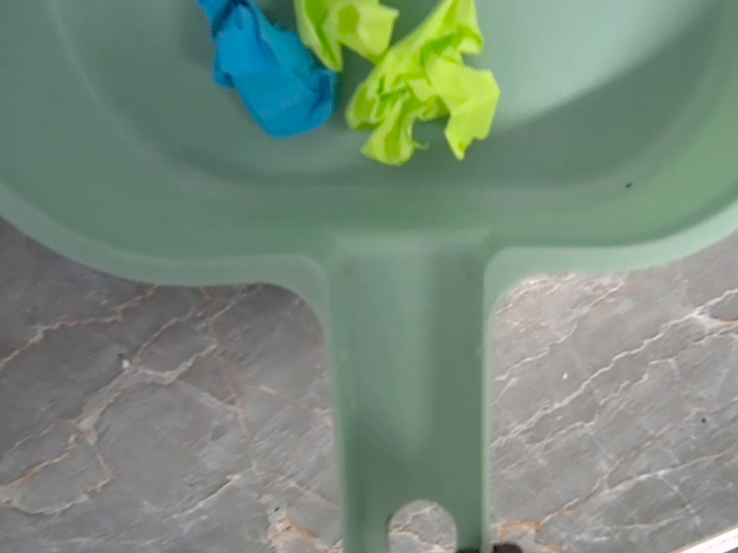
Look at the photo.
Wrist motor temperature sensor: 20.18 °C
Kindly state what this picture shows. The picture shows a green dustpan holding crumpled blue and yellow-green pieces, above a grey veined surface.
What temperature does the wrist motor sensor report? 20.18 °C
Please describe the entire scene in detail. A green dustpan occupies most of the view, with its handle extending toward the bottom of the image. Crumpled blue and yellow-green pieces that look like paper rest in the pan. Beneath it is a grey, marble-patterned surface with pale veins.
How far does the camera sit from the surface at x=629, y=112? Maybe 98 millimetres.
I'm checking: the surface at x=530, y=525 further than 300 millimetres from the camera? No.
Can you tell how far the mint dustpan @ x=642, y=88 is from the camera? That's 97 millimetres.
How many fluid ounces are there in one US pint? 16 US fluid ounces
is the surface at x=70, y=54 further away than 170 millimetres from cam No.
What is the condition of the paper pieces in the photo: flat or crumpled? The paper pieces are crumpled.
